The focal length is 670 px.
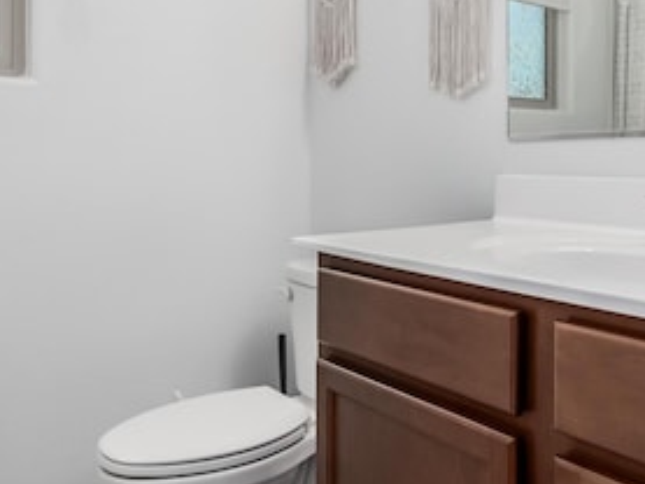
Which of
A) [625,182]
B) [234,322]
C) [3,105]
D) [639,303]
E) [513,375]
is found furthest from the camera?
[234,322]

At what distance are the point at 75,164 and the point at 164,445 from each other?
2.50 ft

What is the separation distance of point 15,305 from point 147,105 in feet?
1.97

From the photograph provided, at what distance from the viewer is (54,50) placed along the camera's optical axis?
1741 mm

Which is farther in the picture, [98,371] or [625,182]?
[98,371]

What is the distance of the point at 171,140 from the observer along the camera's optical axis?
1923mm

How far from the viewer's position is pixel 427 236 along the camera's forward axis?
1.25 metres

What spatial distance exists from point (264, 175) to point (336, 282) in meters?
0.99

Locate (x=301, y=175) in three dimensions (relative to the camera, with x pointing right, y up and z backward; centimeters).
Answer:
(-6, 22, -215)

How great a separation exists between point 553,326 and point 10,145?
143cm

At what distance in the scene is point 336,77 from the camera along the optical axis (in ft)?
6.41

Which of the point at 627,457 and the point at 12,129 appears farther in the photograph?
the point at 12,129

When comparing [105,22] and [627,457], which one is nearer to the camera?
[627,457]

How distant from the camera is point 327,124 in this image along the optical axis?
2054mm

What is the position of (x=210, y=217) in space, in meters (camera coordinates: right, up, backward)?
(-0.32, 0.08, -2.01)

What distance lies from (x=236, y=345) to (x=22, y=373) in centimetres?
56

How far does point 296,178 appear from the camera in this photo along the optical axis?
2.14 metres

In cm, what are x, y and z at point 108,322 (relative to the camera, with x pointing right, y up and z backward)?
(-56, -20, -190)

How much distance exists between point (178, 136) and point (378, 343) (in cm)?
110

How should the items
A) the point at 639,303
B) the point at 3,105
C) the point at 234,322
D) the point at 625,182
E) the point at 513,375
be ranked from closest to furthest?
the point at 639,303 → the point at 513,375 → the point at 625,182 → the point at 3,105 → the point at 234,322

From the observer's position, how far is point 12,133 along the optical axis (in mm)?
1719

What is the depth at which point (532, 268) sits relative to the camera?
2.87ft

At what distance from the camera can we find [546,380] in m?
0.80
